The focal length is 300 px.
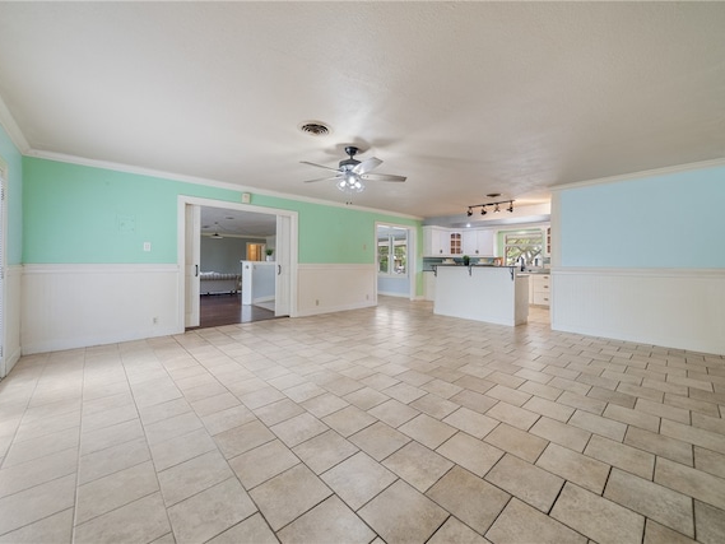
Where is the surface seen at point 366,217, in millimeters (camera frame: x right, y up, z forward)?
(130, 1324, 7259)

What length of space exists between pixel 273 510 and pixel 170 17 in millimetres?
2503

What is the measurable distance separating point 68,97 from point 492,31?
3.18 meters

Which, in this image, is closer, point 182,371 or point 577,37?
point 577,37

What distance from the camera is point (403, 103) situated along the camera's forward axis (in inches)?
94.5

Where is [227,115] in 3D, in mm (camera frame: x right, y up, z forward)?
(-1175, 1382, 2720)

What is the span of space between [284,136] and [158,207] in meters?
2.67

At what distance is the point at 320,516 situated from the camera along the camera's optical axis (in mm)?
1318

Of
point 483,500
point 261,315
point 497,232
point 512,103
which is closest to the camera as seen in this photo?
point 483,500

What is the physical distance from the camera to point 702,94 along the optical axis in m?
2.12

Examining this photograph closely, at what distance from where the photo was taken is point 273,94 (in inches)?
92.7

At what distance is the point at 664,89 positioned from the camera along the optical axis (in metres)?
2.08

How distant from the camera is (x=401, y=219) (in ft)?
26.8

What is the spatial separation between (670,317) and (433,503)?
4.46 metres

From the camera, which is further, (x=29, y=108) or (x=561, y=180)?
(x=561, y=180)

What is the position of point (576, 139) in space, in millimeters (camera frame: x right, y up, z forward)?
(2216, 1364, 2966)

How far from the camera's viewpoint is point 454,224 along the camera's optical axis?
8.53 meters

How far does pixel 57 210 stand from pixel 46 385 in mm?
2294

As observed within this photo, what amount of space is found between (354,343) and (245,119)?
2856 millimetres

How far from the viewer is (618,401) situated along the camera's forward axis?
2.26 metres

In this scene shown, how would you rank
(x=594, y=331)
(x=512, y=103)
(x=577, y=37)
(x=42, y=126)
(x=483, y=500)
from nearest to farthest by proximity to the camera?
1. (x=483, y=500)
2. (x=577, y=37)
3. (x=512, y=103)
4. (x=42, y=126)
5. (x=594, y=331)

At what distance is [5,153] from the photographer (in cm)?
309
